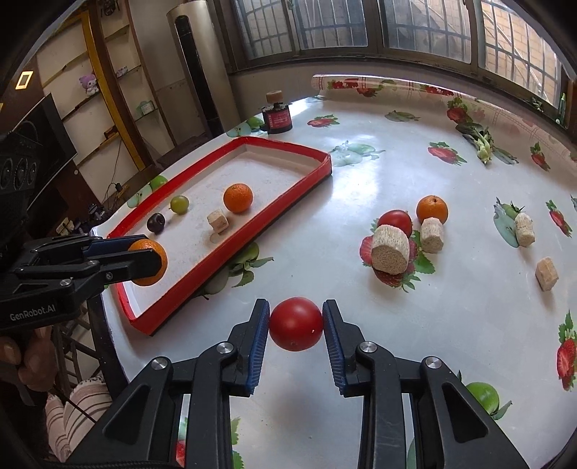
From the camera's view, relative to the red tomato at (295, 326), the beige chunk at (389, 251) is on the right.
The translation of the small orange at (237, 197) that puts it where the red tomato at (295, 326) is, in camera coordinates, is 6.6 cm to the right, 9.7 cm down and 13.9 cm back.
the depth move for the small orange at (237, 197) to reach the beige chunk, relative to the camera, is closer
